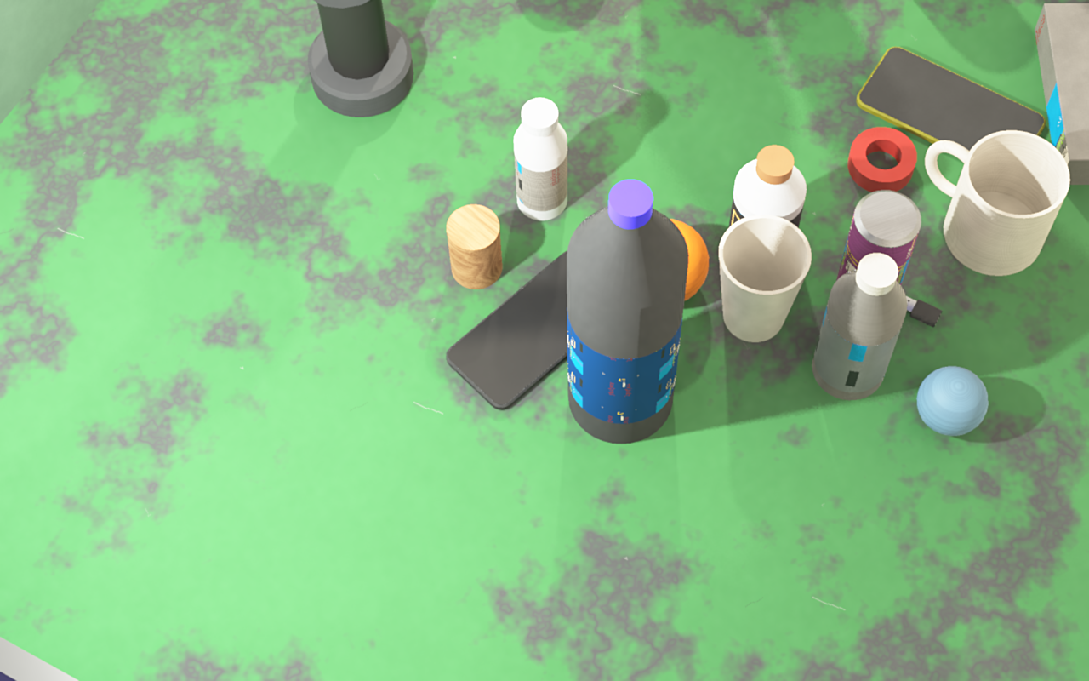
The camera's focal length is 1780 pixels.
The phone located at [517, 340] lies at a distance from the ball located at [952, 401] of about 0.36 metres.
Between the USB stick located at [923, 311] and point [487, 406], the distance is 0.38 metres.
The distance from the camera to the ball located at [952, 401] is 1.42 metres.
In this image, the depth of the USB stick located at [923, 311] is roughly 1.51 metres.
